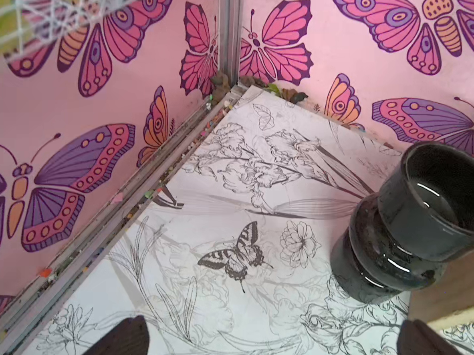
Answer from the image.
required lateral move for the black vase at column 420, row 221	right
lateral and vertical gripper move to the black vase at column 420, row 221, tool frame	right: 0.113 m / down: 0.031 m
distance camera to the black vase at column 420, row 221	0.207 m
